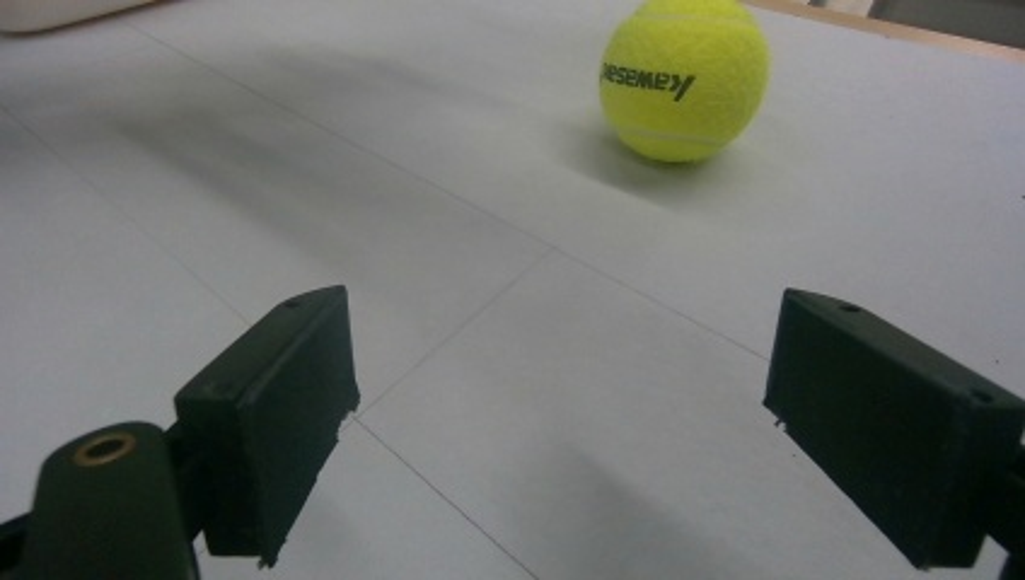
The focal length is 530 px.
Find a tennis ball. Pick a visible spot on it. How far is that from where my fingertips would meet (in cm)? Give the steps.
Where the fingertips would meet: pixel (553, 320), depth ≈ 11.2 cm
Tennis ball: pixel (685, 64), depth ≈ 18.9 cm
Forward = object depth − fingertip depth = 18.9 − 11.2 = 7.7 cm
Right of the fingertips ≈ 5.4 cm
Down from the fingertips ≈ -8.8 cm
Total distance = √(forward² + right² + down²) = √(7.7² + 5.4² + (-8.8)²) = 12.9 cm
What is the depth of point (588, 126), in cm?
25.7
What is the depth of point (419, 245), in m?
0.196
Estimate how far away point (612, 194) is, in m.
0.218
